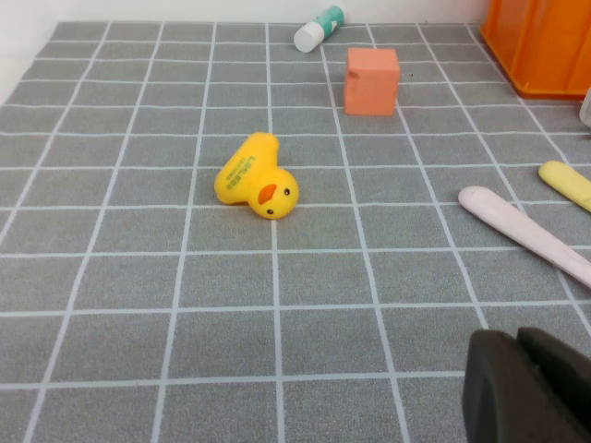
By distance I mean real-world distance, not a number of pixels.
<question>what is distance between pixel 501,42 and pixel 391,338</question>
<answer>0.314 m</answer>
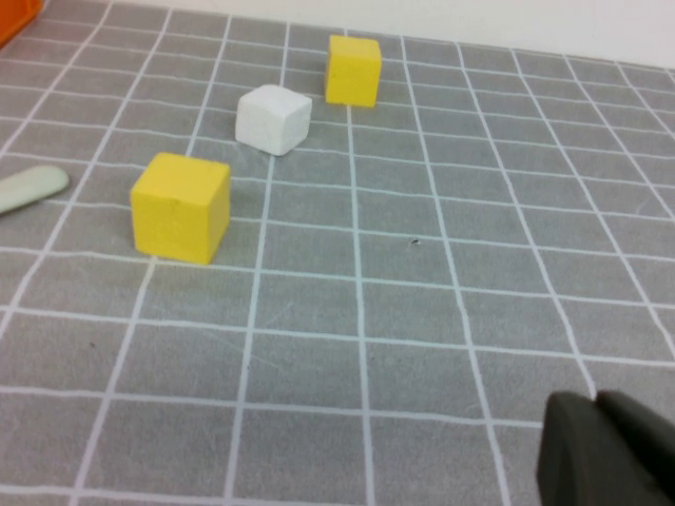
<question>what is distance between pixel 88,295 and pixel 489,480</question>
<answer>0.199 m</answer>
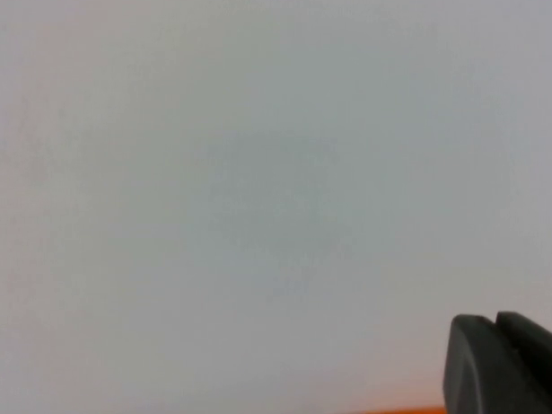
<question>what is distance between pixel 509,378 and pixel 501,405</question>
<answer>0.009 m</answer>
